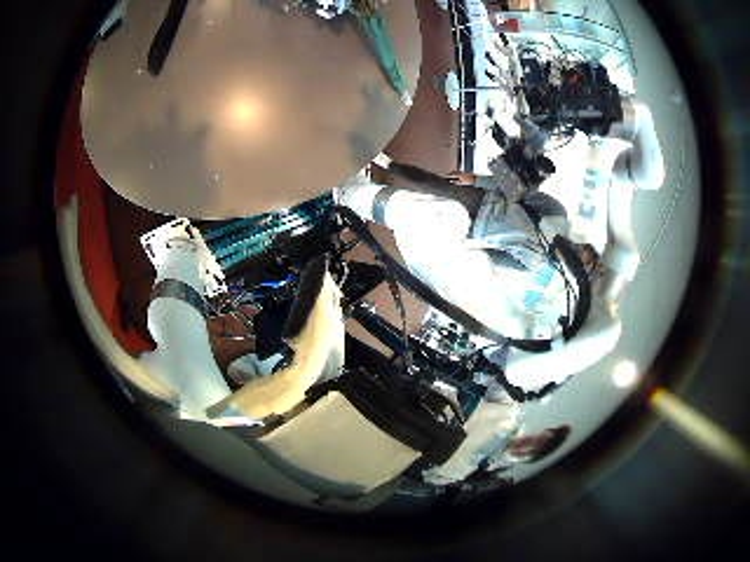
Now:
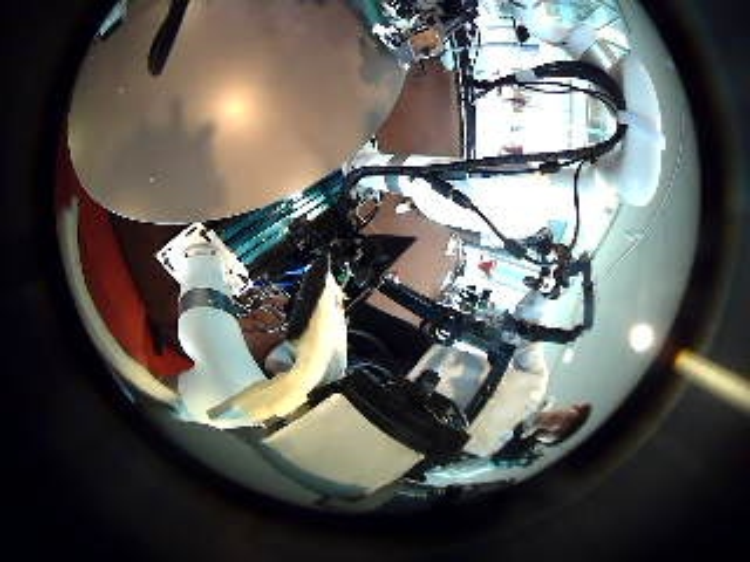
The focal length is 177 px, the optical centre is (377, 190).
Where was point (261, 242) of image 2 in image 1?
[241, 249]
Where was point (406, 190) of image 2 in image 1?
[391, 223]
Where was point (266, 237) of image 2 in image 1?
[247, 246]
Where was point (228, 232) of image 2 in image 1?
[211, 234]
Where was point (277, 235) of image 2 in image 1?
[259, 245]
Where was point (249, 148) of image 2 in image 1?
[245, 157]
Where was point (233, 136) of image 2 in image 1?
[229, 141]
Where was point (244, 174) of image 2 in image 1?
[236, 181]
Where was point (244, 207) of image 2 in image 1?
[235, 210]
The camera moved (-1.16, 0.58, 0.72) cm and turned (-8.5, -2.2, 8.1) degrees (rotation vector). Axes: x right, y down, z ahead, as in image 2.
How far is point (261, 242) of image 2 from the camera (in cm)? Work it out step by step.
In image 1: (241, 249)
Lens distortion: too large to triangulate
Estimated depth ~ 33.3 cm
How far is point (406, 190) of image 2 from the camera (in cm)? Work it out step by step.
In image 1: (391, 223)
Lens distortion: small
Without the rotation = (391, 223) rotated by (8.5, 2.2, -8.1) degrees = (400, 194)
Disparity in x = 400 - 406 = -6 px, too small to triangulate
Estimated depth ~ 36.4 cm
